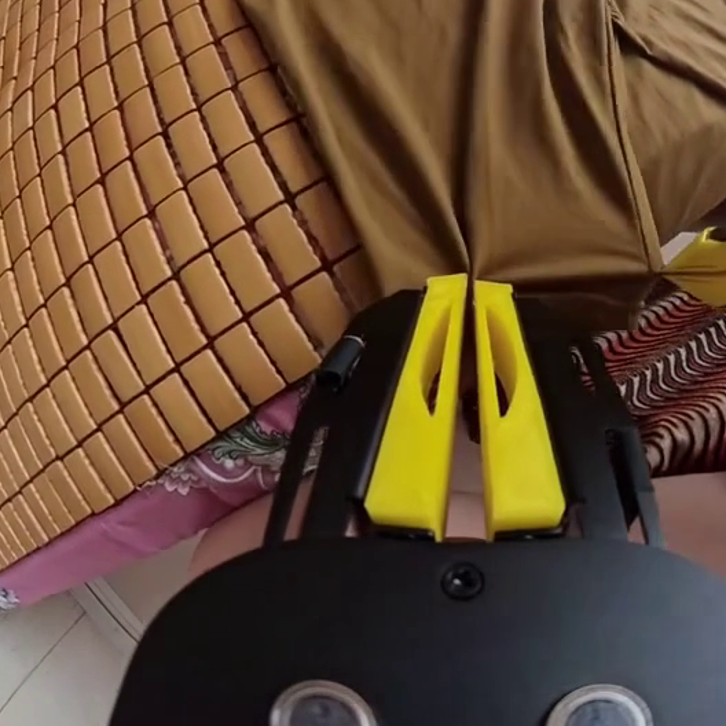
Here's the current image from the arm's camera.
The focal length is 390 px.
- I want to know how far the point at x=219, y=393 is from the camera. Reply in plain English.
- The point at x=219, y=393 sits about 8.2 inches away.
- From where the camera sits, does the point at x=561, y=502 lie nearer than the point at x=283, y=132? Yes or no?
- yes
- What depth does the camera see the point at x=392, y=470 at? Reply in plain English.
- The point at x=392, y=470 sits about 2.9 inches away.
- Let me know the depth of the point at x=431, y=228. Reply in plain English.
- The point at x=431, y=228 sits about 7.6 inches away.
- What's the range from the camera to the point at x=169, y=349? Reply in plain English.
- Close to 8.2 inches.
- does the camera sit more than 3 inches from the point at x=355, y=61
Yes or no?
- yes
